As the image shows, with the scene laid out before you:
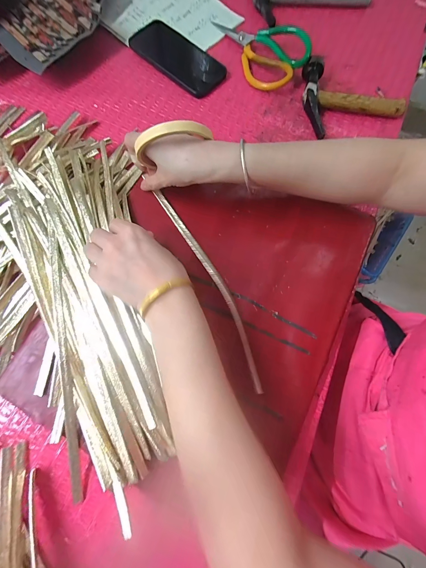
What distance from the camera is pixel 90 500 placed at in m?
0.260

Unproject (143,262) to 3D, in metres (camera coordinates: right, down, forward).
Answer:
(-0.059, -0.018, 0.218)

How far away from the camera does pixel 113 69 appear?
42.1cm

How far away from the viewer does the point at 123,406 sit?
0.249 m

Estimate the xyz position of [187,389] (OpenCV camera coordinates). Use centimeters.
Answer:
(-2.0, 8.0, 19.3)

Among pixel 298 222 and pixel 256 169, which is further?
pixel 298 222

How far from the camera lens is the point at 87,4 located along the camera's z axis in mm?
397

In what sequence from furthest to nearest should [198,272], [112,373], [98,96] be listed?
[98,96], [198,272], [112,373]

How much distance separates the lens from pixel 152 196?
33.1 centimetres

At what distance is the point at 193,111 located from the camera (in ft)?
1.323

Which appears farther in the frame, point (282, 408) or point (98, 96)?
point (98, 96)

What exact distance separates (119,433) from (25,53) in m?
0.533

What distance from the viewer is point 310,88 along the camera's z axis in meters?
0.389

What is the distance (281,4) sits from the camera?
1.541 ft

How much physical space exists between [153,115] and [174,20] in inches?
8.56

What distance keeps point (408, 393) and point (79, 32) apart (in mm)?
620

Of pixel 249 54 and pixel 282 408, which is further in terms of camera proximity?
pixel 249 54

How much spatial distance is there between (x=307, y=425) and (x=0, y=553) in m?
0.315

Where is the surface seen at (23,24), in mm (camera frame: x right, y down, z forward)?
(-287, -392, 383)

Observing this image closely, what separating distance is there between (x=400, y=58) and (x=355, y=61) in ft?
0.315

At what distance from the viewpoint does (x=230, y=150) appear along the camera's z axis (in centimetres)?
26.1

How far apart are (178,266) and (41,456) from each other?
249 millimetres

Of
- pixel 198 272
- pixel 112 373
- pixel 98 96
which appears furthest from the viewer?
pixel 98 96
